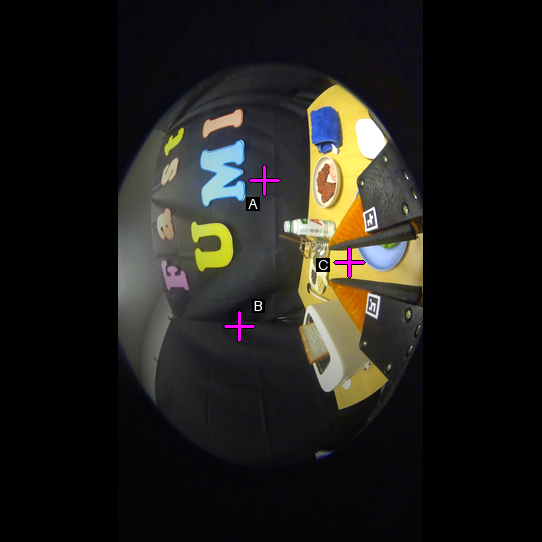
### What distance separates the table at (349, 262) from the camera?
Close to 39.4 centimetres.

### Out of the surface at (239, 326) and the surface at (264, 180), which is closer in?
The closer one is the surface at (264, 180).

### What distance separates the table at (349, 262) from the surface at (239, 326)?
About 103.5 centimetres, straight-line.

